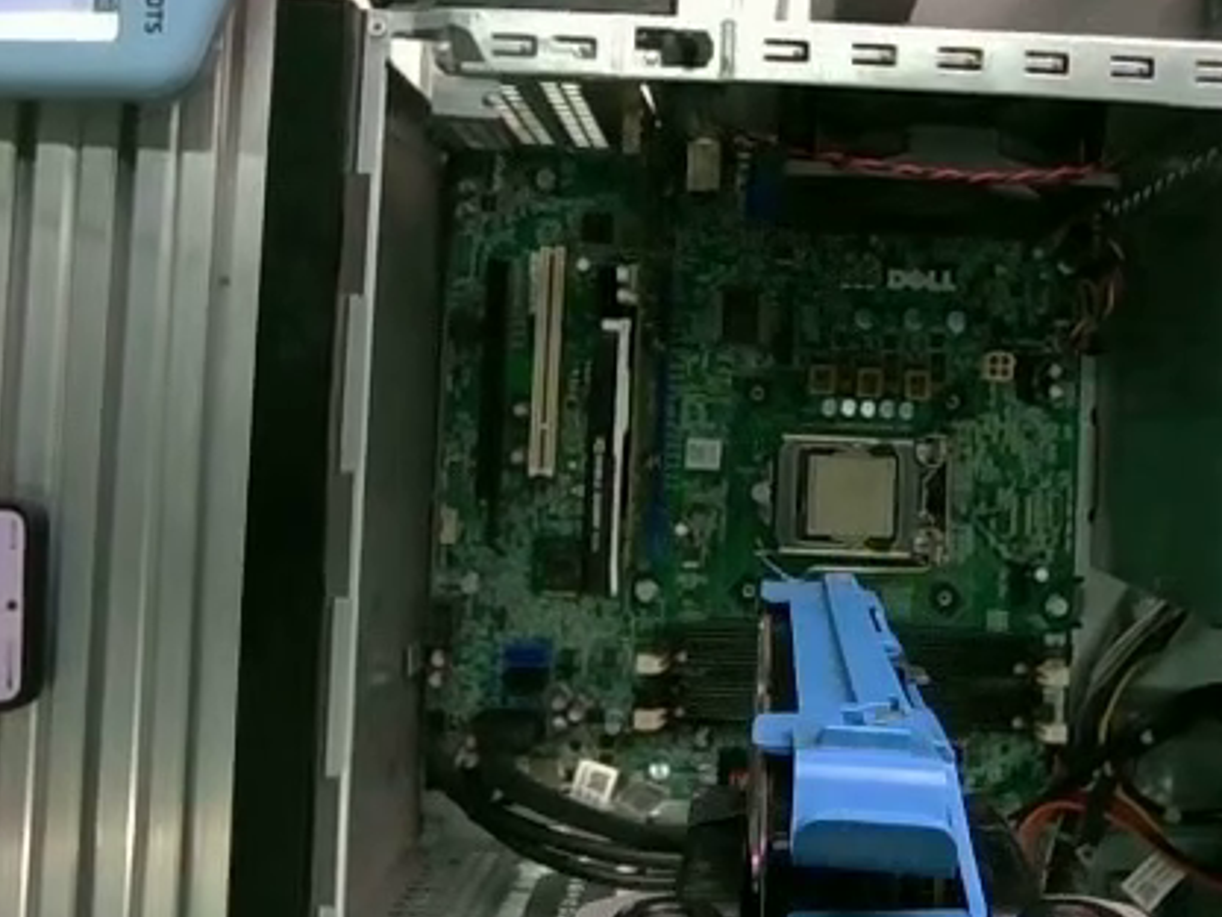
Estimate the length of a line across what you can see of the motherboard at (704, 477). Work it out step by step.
Actual size ≈ 24.5 cm
Endpoints: (441, 467), (1084, 493)
Size in the image = √((1084 − 441)² + (493 − 467)²) = 644 px
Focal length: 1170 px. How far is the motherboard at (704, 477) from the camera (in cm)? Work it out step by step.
Distance from the camera = focal length × actual size ÷ size in the image = 1170 × 24.5 ÷ 644 = 44.5 cm
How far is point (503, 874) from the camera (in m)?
0.417
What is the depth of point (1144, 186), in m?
0.405
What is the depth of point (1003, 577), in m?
0.444
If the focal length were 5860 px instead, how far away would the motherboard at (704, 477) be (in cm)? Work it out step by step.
Distance from the camera = focal length × actual size ÷ size in the image = 5860 × 24.5 ÷ 644 = 222.9 cm
